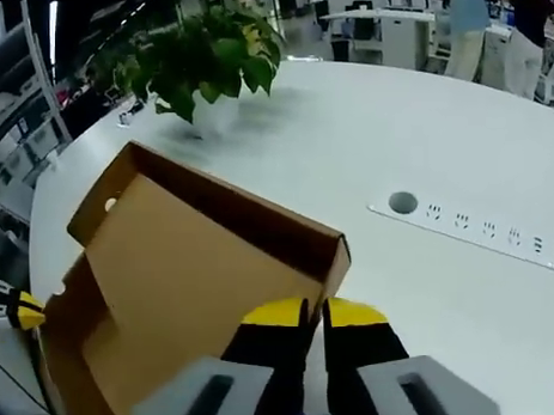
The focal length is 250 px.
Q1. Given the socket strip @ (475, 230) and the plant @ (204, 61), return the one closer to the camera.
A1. socket strip

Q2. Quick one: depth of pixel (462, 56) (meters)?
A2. 1.549

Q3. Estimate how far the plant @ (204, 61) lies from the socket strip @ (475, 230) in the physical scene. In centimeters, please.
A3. 53.1

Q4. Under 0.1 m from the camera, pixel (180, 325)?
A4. no

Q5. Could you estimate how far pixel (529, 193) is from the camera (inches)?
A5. 9.6

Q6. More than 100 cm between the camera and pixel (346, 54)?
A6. yes

